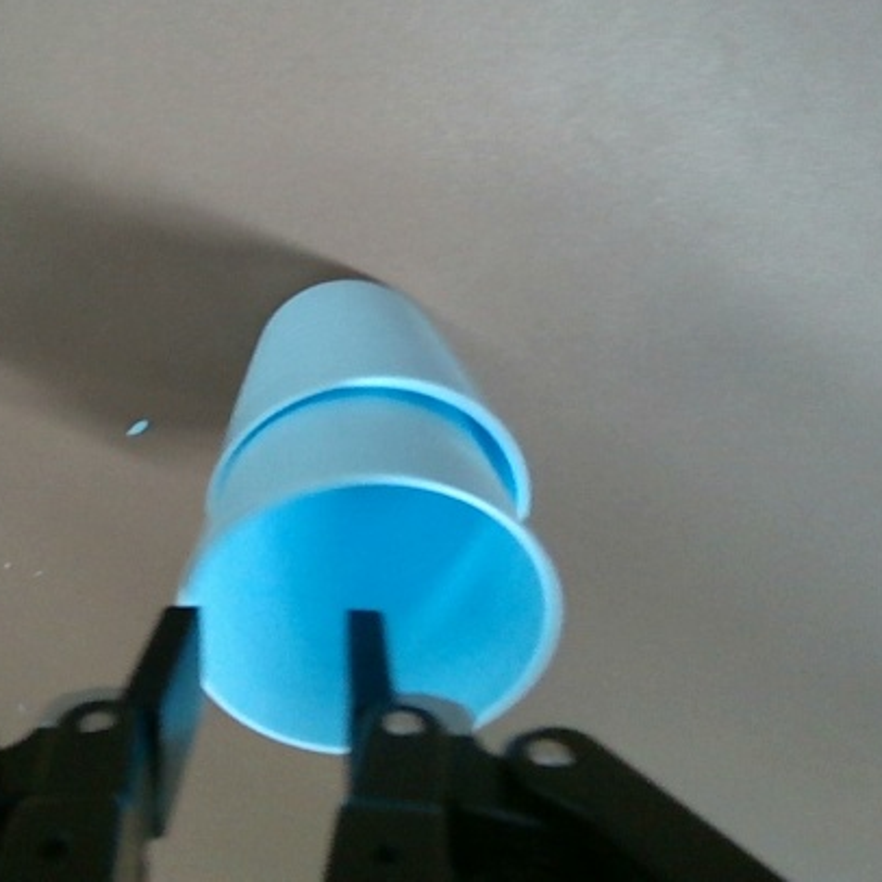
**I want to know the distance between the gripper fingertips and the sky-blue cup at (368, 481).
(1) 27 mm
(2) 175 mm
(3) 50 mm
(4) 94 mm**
3

